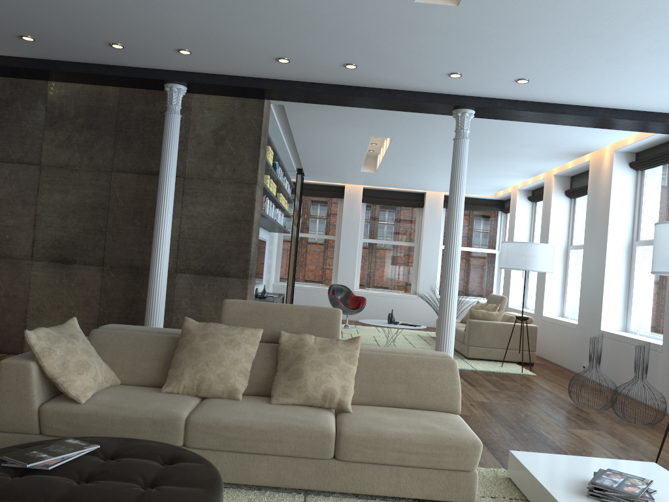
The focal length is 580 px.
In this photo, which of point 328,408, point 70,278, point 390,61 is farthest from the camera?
point 70,278

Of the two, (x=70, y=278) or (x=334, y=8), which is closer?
(x=334, y=8)

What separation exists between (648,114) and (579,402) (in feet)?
9.88

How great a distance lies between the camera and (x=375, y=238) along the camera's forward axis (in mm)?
13275

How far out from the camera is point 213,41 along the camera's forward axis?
15.9 feet

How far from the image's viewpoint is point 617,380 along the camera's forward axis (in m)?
6.93

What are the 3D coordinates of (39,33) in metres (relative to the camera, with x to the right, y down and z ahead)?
(-2.55, -1.88, 5.00)

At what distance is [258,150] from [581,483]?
437 cm

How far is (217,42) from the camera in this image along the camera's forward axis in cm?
486

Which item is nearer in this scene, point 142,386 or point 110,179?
point 142,386

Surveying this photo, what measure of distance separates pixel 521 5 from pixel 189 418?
3.23 meters

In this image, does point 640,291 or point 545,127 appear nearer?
point 545,127

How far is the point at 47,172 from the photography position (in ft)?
20.0

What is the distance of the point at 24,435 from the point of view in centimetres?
302

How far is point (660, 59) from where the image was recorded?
14.5 ft

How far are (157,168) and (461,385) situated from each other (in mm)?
4074

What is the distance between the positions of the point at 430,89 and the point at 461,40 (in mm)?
1246

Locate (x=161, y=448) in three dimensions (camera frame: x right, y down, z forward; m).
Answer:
(-0.76, 0.87, 2.54)

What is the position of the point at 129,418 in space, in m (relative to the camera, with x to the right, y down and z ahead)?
(-1.07, 0.87, 3.01)

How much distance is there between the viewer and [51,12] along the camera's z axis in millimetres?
4518

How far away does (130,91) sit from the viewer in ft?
20.1

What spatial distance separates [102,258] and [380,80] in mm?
3396

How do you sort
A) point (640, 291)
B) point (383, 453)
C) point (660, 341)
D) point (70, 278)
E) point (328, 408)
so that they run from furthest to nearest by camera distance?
point (640, 291) > point (660, 341) > point (70, 278) > point (328, 408) > point (383, 453)
